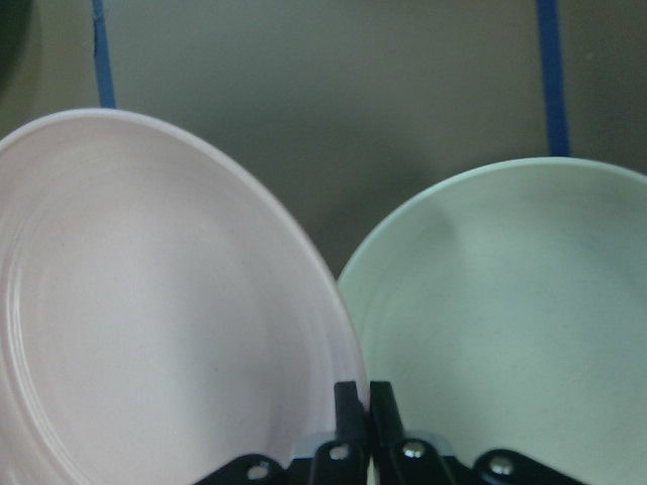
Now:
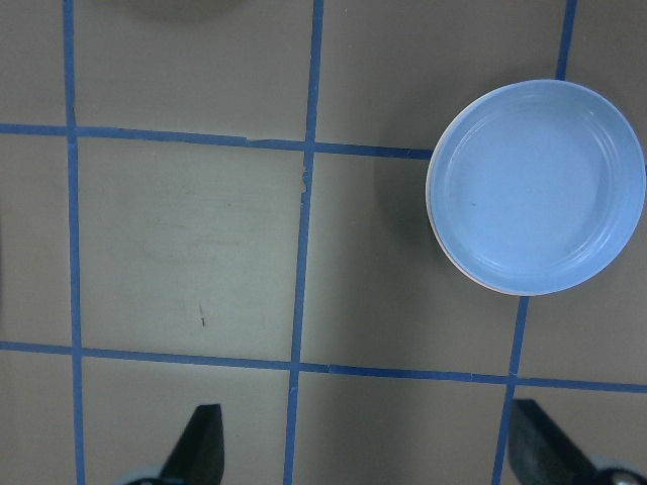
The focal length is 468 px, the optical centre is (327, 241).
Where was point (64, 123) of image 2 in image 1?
out of view
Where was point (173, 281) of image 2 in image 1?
out of view
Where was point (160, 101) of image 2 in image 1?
out of view
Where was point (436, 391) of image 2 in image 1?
out of view
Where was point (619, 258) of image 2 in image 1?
out of view
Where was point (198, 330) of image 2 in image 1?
out of view
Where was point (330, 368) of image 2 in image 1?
out of view
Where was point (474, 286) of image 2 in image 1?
out of view
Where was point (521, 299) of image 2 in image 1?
out of view
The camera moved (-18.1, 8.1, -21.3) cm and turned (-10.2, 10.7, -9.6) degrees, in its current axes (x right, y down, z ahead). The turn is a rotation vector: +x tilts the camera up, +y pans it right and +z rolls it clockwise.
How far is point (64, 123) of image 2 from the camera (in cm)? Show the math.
In image 1: out of view, so can't triangulate
Estimated depth ≈ 47.7 cm
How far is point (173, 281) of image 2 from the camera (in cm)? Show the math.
In image 1: out of view, so can't triangulate
Estimated depth ≈ 50.7 cm
